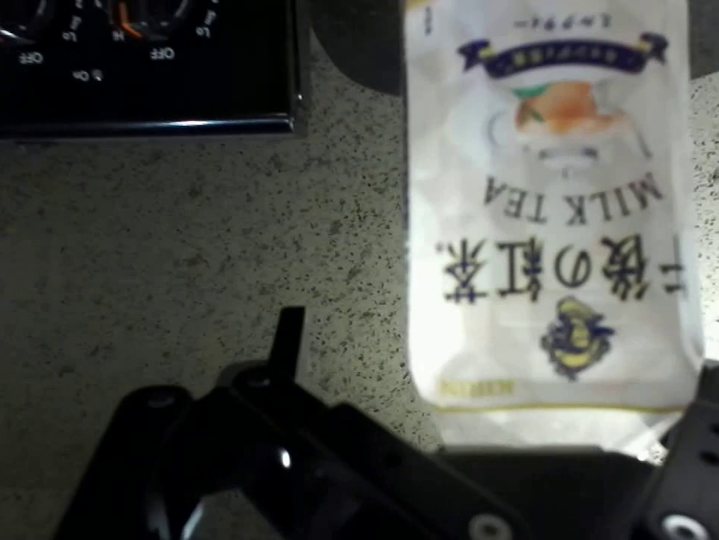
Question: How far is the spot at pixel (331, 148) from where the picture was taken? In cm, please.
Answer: 40.6cm

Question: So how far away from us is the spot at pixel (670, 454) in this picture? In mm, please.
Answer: 86mm

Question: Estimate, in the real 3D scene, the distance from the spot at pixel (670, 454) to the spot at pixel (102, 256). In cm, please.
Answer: 40.4cm

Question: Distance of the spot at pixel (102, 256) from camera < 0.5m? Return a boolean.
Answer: true

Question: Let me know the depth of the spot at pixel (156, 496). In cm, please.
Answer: 8.3cm

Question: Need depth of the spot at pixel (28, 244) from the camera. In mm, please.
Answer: 410mm

